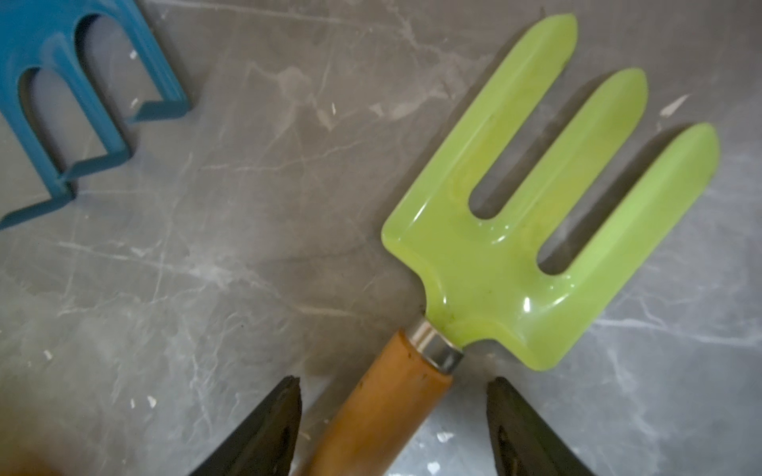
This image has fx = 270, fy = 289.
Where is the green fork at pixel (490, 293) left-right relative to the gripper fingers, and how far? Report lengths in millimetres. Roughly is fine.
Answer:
34 mm to the right
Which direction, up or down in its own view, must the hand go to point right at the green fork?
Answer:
Up
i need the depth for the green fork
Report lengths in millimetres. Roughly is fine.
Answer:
90 mm
